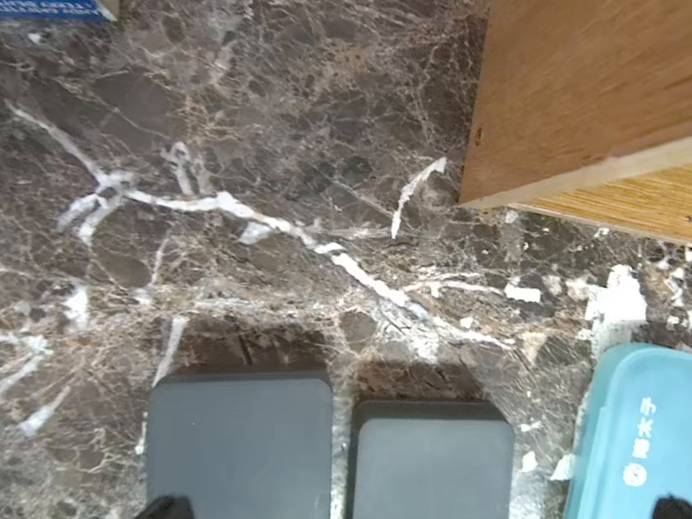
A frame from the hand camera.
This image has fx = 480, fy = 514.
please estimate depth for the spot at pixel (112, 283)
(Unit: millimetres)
That's 217 mm.
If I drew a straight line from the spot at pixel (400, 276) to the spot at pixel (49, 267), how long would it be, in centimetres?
Just about 14.3 cm.
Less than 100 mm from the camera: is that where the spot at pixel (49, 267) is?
nope
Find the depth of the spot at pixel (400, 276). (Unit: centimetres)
22.1 cm or so.
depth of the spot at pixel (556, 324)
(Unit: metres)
Looks like 0.225 m.
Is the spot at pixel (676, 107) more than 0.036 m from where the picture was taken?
yep
